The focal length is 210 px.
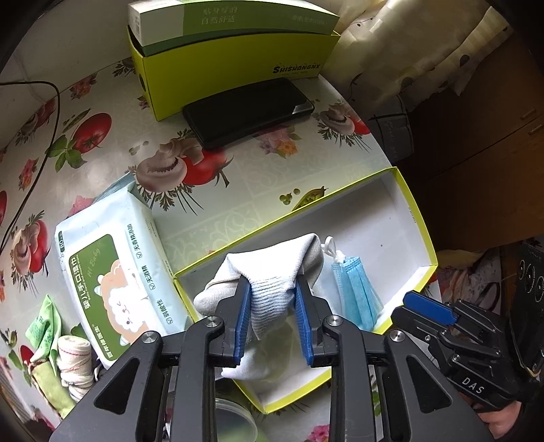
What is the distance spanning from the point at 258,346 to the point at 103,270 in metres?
0.122

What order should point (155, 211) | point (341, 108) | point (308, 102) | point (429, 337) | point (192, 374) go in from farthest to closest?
point (341, 108) > point (308, 102) > point (155, 211) > point (429, 337) > point (192, 374)

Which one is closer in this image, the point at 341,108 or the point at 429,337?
the point at 429,337

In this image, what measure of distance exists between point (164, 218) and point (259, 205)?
97mm

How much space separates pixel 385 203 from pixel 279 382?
253mm

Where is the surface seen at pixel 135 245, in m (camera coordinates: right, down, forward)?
(-0.091, 0.012, 0.119)

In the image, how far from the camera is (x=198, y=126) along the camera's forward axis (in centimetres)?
20.5

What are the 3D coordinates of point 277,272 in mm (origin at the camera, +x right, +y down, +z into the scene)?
(4, 25, 117)

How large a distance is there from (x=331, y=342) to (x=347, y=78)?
399 mm

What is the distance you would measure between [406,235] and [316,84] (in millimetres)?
275

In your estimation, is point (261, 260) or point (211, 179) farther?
point (211, 179)

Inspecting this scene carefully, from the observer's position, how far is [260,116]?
0.227m

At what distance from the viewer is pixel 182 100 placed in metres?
0.199

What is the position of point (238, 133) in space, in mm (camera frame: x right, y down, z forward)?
(-36, -107, 217)

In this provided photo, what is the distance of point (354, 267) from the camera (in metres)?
0.181

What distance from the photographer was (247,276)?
0.118m

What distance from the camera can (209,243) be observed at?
0.192 metres

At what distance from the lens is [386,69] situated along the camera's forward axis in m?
0.266

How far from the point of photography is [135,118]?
198mm

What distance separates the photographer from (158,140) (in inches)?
7.89

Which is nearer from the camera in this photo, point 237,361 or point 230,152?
point 237,361

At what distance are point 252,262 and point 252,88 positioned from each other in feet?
0.767

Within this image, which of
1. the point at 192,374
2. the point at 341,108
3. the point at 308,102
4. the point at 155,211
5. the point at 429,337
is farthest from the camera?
the point at 341,108
